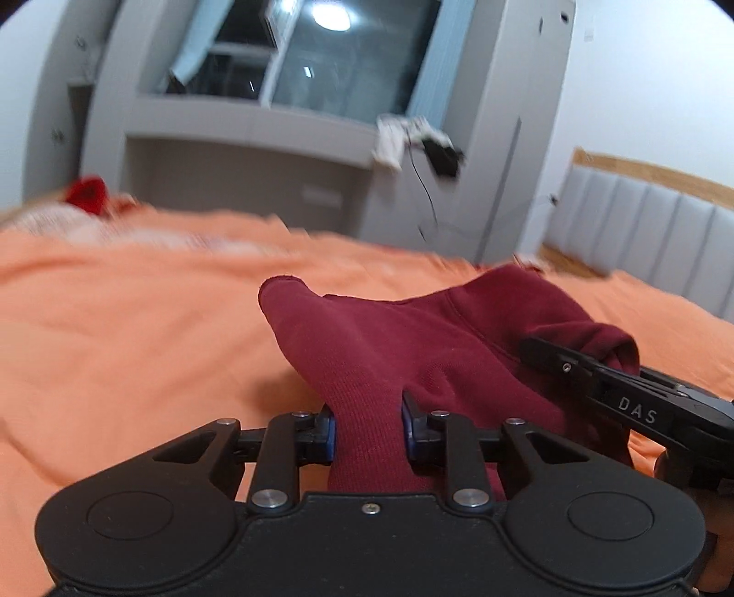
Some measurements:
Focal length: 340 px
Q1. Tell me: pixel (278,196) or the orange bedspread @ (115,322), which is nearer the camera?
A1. The orange bedspread @ (115,322)

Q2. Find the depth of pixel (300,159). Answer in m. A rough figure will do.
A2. 2.0 meters

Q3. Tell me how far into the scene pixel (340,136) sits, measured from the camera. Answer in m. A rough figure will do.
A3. 1.6 meters

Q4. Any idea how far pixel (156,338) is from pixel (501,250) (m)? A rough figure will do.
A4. 2.1 meters

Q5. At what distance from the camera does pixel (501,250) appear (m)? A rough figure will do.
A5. 2.0 meters

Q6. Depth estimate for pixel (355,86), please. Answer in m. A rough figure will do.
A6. 2.2 meters

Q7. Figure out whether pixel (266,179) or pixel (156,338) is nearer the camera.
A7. Pixel (156,338)

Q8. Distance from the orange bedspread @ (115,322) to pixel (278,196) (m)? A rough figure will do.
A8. 2.0 meters

